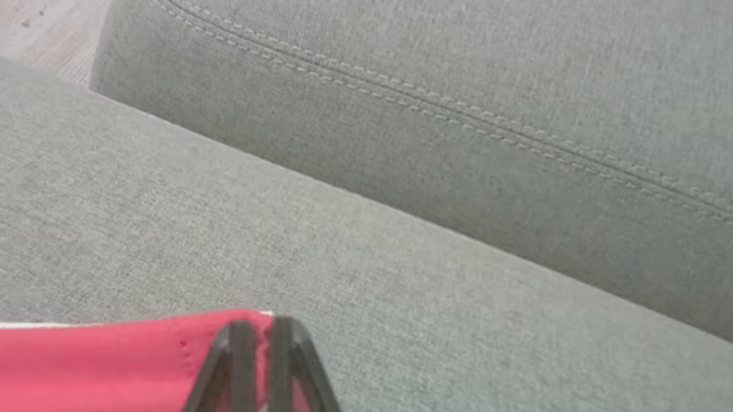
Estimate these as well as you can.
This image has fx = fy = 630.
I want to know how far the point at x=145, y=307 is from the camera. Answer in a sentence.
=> It's roughly 6.3 in from the lens.
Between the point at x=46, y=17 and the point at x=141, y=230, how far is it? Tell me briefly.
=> Somewhere around 29.6 in.
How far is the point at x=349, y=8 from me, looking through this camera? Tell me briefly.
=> Depth: 12.8 in.
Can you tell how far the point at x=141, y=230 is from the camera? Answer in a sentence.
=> It's roughly 7.2 in from the lens.
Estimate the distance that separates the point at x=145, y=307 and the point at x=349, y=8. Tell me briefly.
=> ~8.4 in
